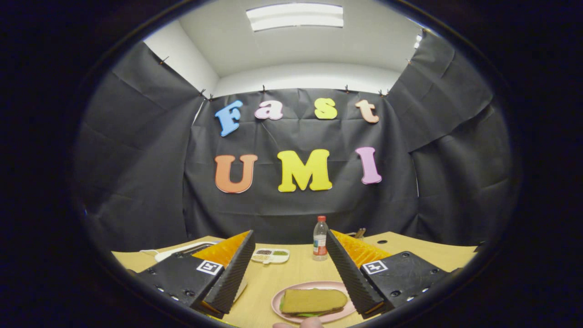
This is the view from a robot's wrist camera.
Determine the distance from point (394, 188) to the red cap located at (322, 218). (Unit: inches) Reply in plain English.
Point (394, 188) and the red cap located at (322, 218) sit about 29.2 inches from each other.

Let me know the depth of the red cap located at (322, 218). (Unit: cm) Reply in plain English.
From the viewpoint of this photo, the red cap located at (322, 218) is 52.4 centimeters away.

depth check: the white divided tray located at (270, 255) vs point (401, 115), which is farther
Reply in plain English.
As for the white divided tray located at (270, 255) and point (401, 115), the farther away is point (401, 115).

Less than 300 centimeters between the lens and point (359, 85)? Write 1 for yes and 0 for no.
1

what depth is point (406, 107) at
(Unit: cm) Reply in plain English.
The range from the camera to point (406, 107) is 88.3 centimeters.

